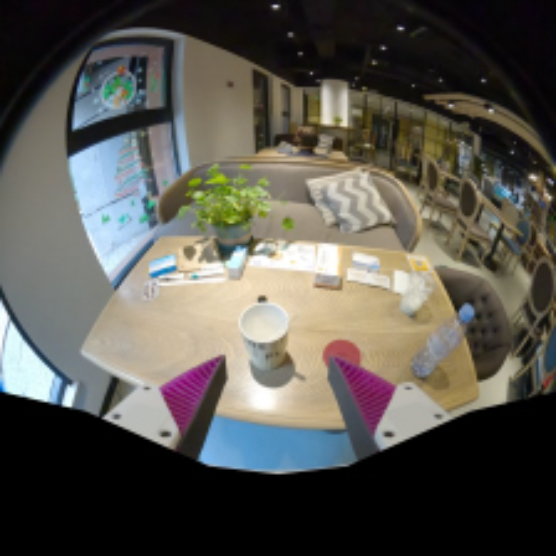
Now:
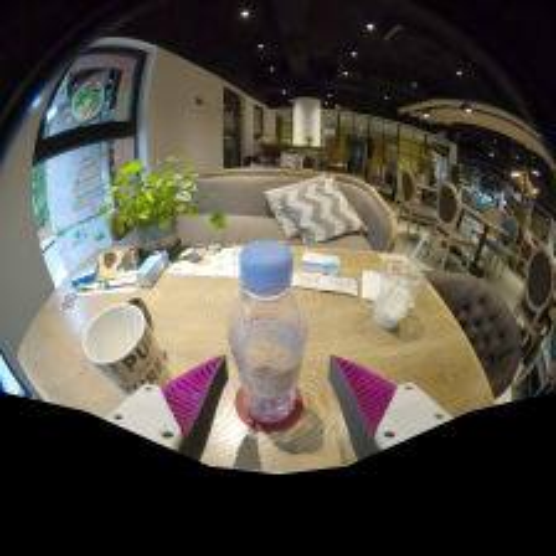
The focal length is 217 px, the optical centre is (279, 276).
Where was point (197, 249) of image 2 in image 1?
[268, 244]
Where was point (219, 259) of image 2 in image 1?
[290, 254]
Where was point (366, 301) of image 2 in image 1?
[395, 294]
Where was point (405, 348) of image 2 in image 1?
[418, 328]
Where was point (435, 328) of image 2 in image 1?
[440, 317]
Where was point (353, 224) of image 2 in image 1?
[384, 217]
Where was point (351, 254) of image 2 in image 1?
[386, 254]
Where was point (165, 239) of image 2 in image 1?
[243, 237]
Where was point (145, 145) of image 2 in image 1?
[183, 130]
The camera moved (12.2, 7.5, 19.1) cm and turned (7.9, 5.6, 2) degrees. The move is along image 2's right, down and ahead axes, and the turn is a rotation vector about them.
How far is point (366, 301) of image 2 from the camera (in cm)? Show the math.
Match in image 1: (395, 294)
Lens distortion: too large to triangulate
Depth by eye ≈ 43.6 cm
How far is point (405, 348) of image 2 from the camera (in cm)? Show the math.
Match in image 1: (418, 328)
Lens distortion: too large to triangulate
Depth by eye ≈ 32.4 cm
